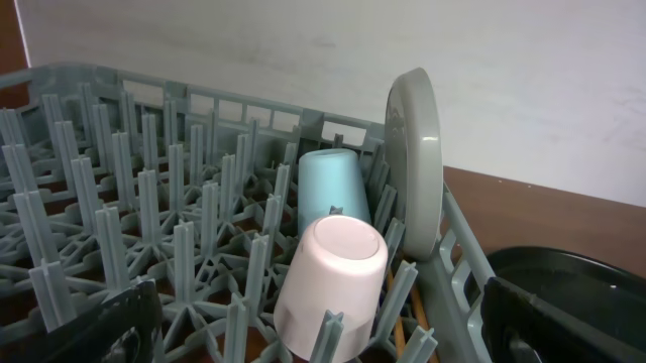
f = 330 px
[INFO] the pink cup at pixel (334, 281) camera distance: 8.0 inches
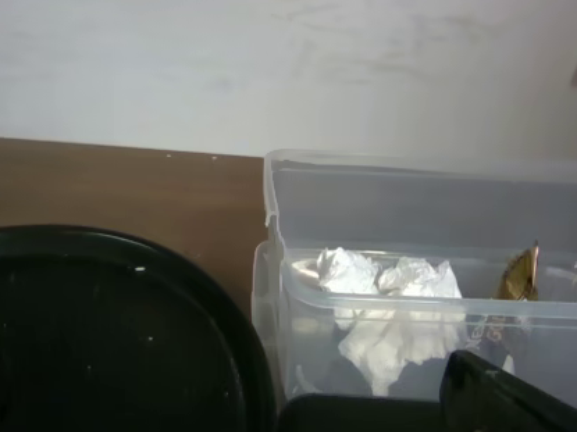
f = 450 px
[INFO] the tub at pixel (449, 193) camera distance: 16.2 inches
